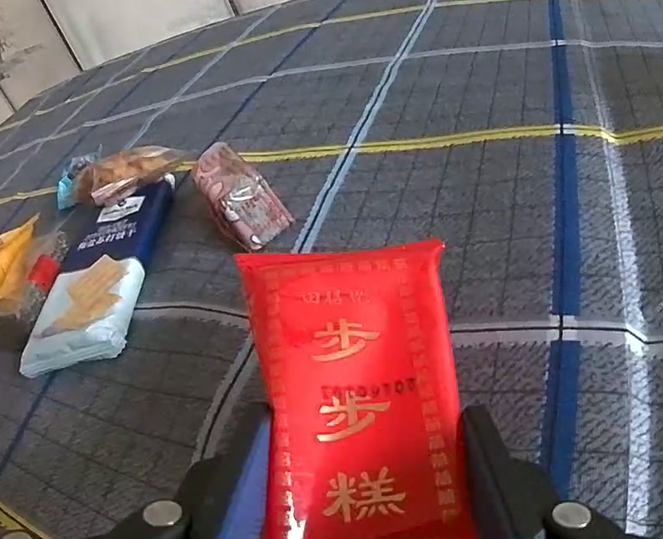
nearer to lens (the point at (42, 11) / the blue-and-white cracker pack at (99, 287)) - The blue-and-white cracker pack at (99, 287)
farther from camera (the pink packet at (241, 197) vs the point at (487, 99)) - The point at (487, 99)
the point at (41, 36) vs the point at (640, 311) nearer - The point at (640, 311)
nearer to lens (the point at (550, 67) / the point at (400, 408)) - The point at (400, 408)
